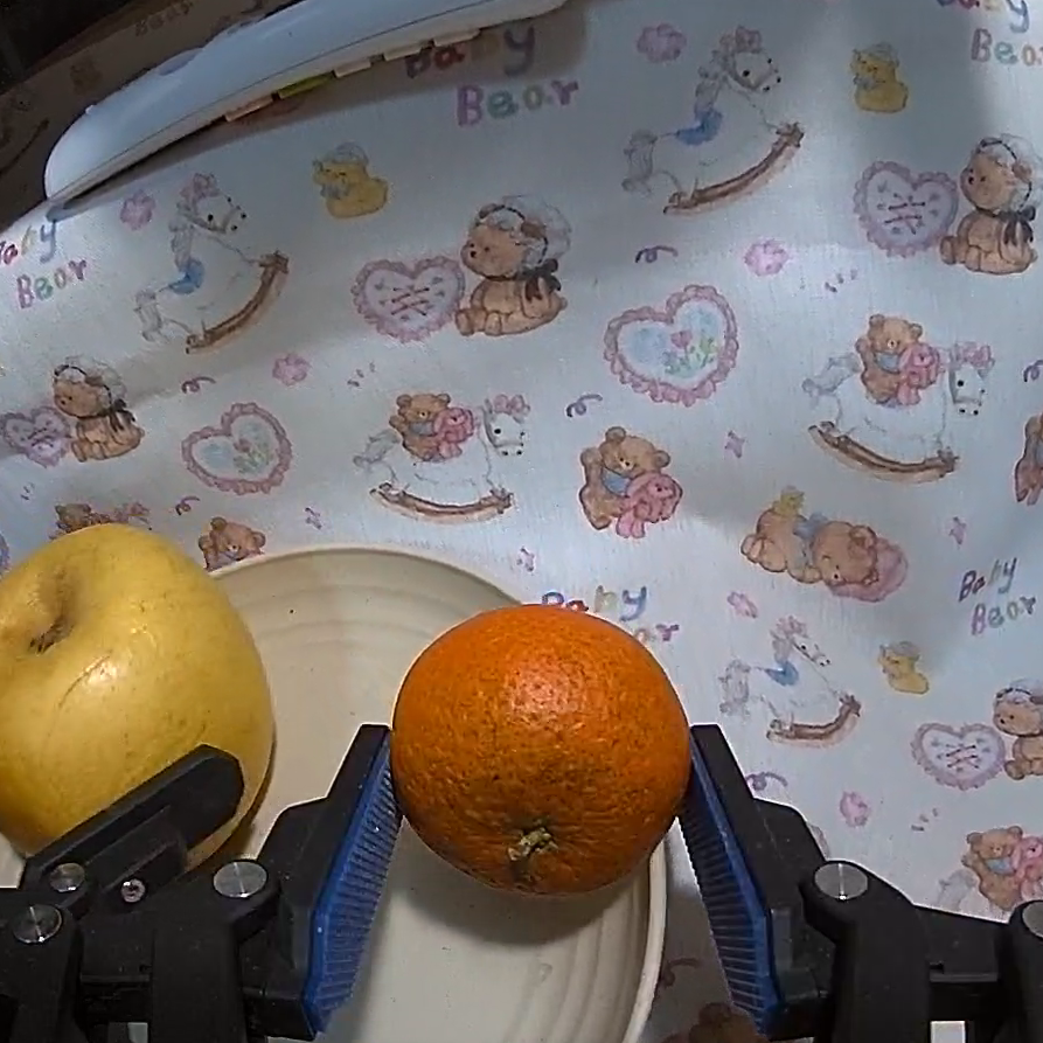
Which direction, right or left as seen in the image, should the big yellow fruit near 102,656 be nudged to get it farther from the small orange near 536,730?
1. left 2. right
1
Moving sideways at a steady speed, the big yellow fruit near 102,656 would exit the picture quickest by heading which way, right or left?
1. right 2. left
2
